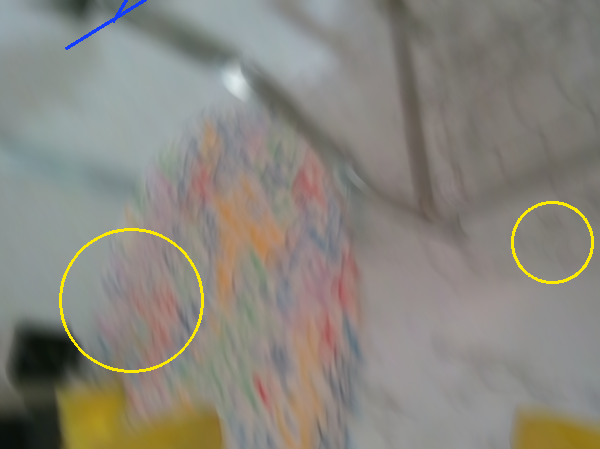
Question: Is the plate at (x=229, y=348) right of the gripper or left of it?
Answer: Left

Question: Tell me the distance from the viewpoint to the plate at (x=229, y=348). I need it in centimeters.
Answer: 20.5 centimeters

